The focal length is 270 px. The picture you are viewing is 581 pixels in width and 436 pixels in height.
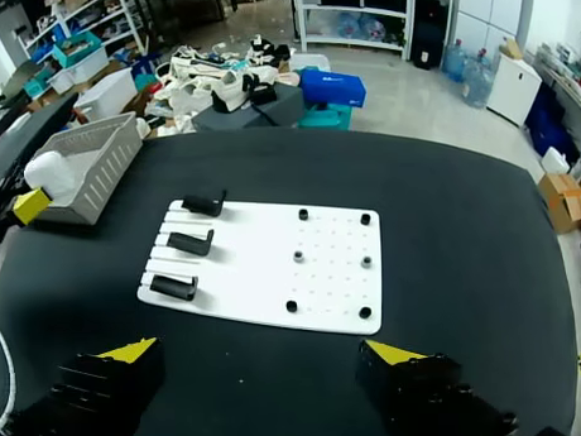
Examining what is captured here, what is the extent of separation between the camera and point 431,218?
34.4 cm

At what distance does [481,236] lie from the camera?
1.054ft

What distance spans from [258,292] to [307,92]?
3.943 feet

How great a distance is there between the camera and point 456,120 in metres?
1.766

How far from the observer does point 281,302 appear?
28.3cm

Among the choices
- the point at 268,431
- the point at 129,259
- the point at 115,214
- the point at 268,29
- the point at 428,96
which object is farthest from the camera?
the point at 268,29

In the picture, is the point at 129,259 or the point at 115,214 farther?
the point at 115,214

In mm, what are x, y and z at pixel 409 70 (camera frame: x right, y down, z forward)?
(1285, -1575, 2303)

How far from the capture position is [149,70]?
2593mm

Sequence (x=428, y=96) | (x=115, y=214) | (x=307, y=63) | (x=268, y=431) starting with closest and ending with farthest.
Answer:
(x=268, y=431)
(x=115, y=214)
(x=307, y=63)
(x=428, y=96)

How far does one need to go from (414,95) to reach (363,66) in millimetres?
657

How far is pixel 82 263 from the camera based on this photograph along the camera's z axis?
13.17 inches

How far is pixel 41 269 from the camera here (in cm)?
33.2

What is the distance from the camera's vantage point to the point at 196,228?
34.8cm

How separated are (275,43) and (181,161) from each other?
10.269 ft

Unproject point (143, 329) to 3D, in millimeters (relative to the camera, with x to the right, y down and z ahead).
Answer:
(-182, 137, 274)

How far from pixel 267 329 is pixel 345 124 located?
4.158ft

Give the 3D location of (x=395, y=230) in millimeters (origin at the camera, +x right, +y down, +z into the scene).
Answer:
(141, 14, 336)

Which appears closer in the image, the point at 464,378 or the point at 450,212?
the point at 464,378

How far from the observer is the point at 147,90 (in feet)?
4.857

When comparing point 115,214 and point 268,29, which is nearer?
point 115,214

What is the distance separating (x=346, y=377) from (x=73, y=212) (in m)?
0.467

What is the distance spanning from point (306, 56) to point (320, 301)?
173.2 cm
